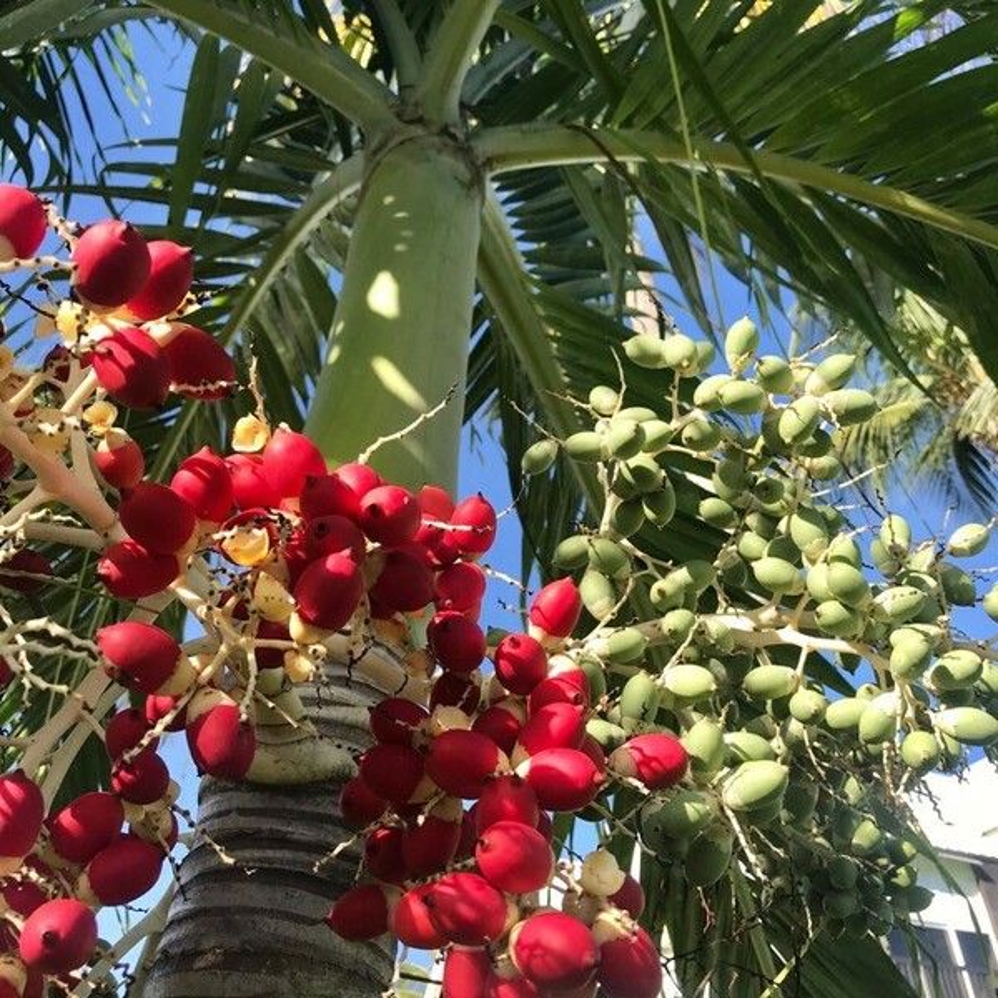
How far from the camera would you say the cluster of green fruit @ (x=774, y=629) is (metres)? Roughly 0.959 m from the viewpoint.
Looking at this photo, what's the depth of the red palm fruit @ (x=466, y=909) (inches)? Estimated at 30.0 in.
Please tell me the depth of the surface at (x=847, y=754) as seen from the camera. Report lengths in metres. Roughly 0.988 m.
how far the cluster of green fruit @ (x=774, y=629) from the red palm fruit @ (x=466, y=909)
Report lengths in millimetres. Straight line: 262 mm.
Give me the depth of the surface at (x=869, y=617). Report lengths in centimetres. 92.2 cm from the camera.
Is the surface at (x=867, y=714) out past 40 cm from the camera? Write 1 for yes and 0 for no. 1
